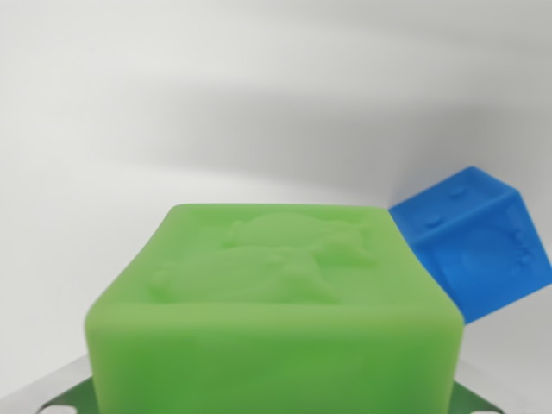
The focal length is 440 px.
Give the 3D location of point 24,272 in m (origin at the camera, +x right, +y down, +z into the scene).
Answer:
(-0.158, 0.039, 0.268)

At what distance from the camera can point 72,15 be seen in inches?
8.92

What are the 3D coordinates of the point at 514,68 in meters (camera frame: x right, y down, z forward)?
(0.122, -0.074, 0.233)

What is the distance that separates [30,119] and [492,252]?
9.85 inches

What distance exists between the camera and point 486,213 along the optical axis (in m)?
0.20

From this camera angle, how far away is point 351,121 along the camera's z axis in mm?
242

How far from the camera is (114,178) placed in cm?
25.2

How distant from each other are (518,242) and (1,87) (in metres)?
0.28

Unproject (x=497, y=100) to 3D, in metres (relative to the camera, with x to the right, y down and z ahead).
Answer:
(0.116, -0.058, 0.238)

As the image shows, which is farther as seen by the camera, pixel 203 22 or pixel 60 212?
pixel 60 212

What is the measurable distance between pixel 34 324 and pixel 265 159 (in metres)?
0.18

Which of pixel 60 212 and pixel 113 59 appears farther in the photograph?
pixel 60 212

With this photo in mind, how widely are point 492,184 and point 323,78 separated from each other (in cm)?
10.2

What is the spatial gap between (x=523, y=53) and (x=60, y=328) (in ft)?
1.03

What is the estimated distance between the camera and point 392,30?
228 mm

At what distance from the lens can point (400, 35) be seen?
0.23 metres

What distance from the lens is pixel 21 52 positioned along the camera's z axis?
232 mm

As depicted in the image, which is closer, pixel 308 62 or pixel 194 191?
pixel 308 62

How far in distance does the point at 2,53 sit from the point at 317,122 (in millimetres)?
171

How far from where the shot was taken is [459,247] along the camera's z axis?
0.21 metres

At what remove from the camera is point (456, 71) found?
0.766 feet
